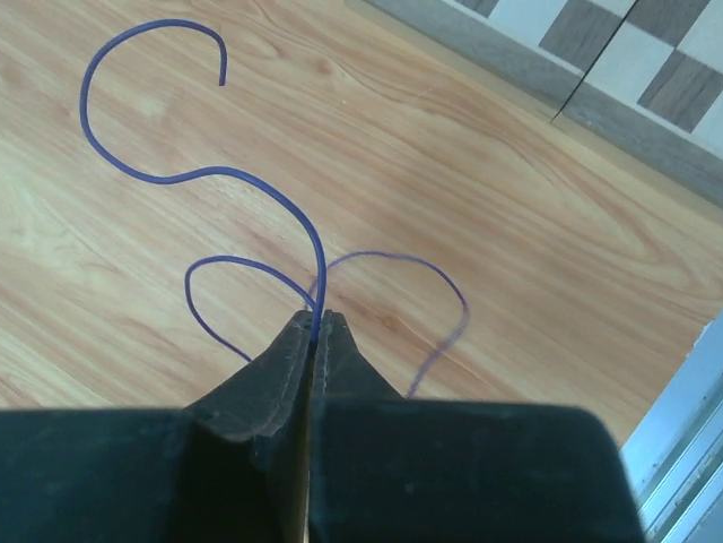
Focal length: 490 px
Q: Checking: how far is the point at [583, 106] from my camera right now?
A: It's roughly 25.3 centimetres from the lens.
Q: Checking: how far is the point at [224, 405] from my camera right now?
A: It's roughly 7.8 centimetres from the lens.
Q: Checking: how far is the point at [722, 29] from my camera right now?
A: It's roughly 24.3 centimetres from the lens.
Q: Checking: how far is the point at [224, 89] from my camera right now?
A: It's roughly 30.3 centimetres from the lens.
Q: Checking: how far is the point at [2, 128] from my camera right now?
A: It's roughly 32.6 centimetres from the lens.
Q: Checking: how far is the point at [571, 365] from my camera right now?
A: It's roughly 28.2 centimetres from the lens.
